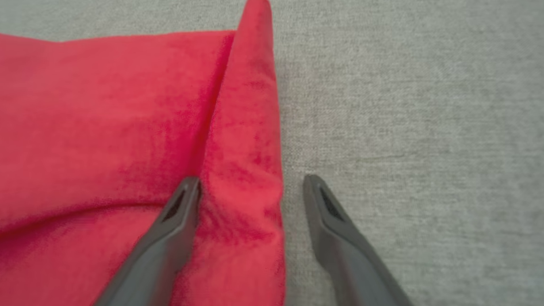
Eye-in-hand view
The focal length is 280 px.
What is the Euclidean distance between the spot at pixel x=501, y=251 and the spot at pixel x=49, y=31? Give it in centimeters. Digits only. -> 26.9
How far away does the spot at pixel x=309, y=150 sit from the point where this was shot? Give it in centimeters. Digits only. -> 10.6
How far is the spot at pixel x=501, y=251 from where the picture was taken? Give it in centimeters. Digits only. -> 8.4
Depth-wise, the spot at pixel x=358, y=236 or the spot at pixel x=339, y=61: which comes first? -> spot at pixel x=358, y=236
